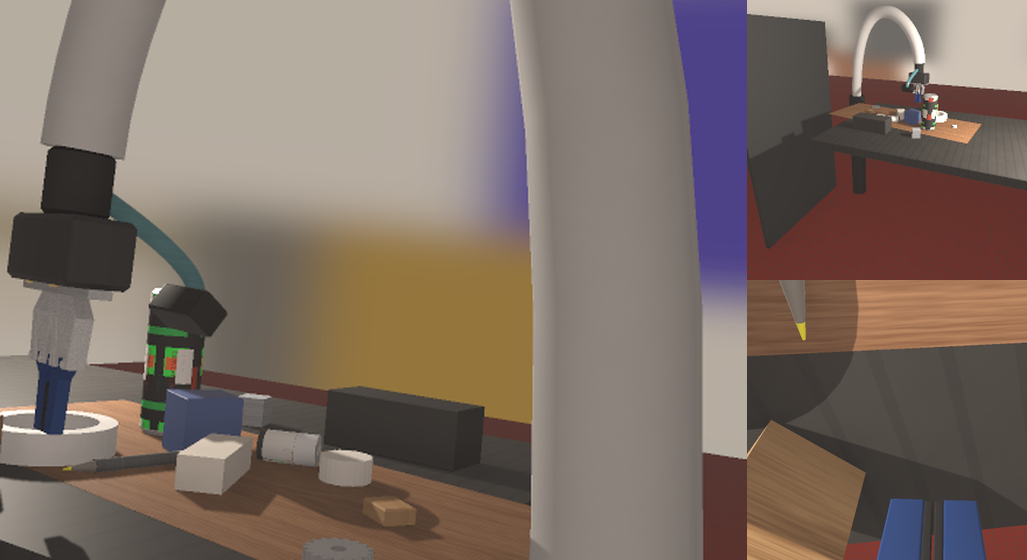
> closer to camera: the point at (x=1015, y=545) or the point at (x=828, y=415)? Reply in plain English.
The point at (x=828, y=415) is nearer.
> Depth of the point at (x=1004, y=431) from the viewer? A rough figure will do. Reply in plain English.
It's about 0.14 m away.
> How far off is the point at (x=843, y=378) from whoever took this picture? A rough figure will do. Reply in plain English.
0.14 m, roughly.
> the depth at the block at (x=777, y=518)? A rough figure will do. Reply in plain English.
Around 0.13 m.
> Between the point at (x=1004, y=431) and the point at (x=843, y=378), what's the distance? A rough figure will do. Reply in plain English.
roughly 0.06 m
